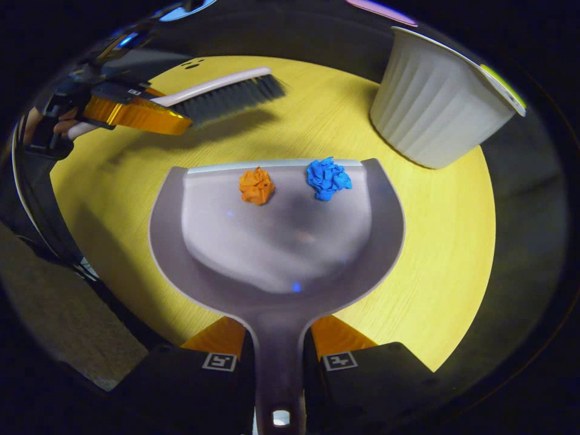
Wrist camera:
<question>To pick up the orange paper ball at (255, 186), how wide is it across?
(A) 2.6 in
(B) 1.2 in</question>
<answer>(B)</answer>
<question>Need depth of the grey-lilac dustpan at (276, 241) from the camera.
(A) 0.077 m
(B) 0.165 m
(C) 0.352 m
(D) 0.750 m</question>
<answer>(B)</answer>
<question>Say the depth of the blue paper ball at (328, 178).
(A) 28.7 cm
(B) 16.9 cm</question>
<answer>(B)</answer>
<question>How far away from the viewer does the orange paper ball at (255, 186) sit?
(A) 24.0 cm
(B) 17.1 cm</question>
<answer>(B)</answer>
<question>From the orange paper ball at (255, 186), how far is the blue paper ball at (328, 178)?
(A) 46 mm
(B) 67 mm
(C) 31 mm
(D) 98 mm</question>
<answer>(B)</answer>
